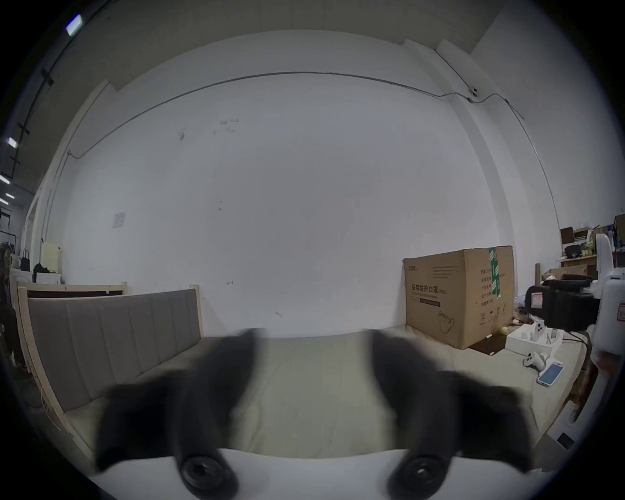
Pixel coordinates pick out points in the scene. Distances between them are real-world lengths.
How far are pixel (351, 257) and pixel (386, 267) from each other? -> The estimated distance from pixel (386, 267) to pixel (351, 257) is 0.9 ft.
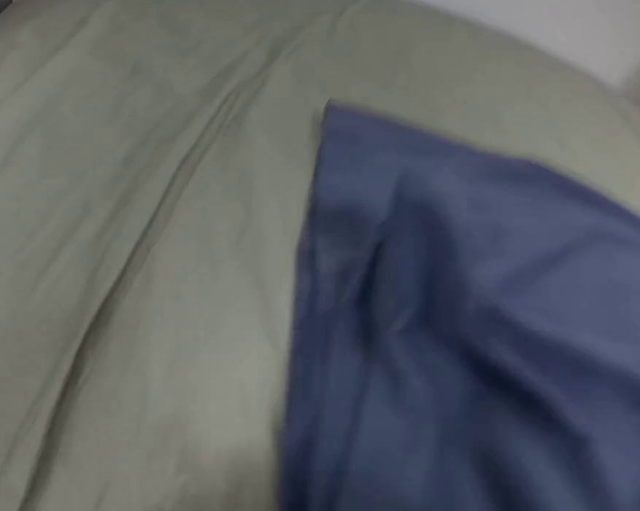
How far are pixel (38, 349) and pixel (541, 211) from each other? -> The estimated distance from pixel (541, 211) to pixel (38, 349) is 0.9 ft.
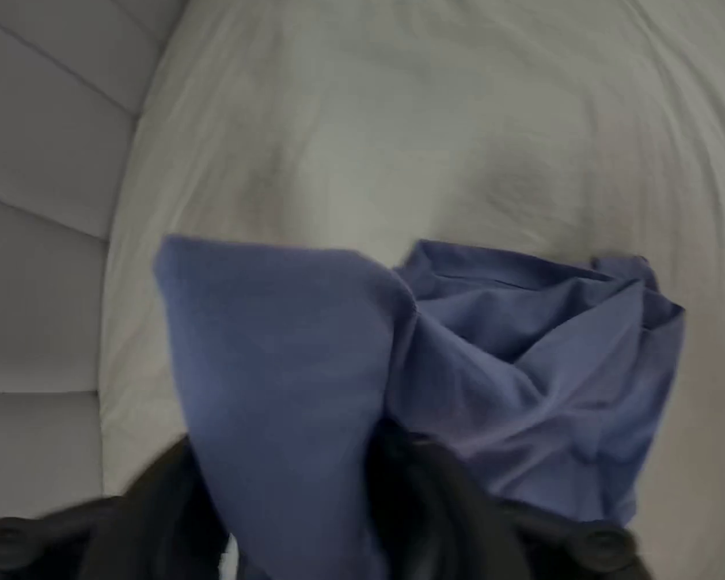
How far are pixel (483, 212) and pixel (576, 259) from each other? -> The estimated distance from pixel (576, 259) to pixel (483, 212) is 0.2 ft.
